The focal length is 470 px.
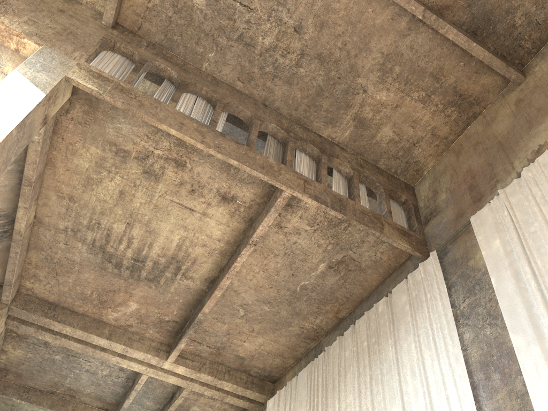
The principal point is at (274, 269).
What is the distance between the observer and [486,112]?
10635 mm

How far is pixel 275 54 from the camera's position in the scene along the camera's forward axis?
10219mm

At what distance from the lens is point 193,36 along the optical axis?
10.1 meters

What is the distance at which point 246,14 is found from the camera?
9.71 metres

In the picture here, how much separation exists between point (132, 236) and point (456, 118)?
8127 mm

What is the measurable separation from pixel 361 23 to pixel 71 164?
22.0ft

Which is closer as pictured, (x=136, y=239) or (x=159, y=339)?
(x=136, y=239)

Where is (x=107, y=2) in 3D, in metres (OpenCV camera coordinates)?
(-3.32, -5.32, 9.40)

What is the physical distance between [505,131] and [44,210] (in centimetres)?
1033

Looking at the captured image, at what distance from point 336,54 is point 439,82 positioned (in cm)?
236

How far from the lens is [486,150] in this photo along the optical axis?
10057 millimetres

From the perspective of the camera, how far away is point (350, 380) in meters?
11.0

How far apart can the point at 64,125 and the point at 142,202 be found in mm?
2181

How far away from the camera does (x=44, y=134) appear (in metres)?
9.02

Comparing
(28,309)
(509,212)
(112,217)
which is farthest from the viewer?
(28,309)

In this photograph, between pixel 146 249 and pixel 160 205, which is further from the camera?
pixel 146 249

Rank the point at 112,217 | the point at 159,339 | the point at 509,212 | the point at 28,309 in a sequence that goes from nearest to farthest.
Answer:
1. the point at 509,212
2. the point at 112,217
3. the point at 28,309
4. the point at 159,339

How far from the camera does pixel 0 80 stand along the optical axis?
8301mm

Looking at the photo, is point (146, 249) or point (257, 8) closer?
point (257, 8)

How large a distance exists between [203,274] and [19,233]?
4.34 metres

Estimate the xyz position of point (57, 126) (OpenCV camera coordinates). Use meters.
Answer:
(-4.32, -2.86, 9.39)

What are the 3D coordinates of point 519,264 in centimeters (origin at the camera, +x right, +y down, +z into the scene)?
(400, -7, 767)

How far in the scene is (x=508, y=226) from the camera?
827cm
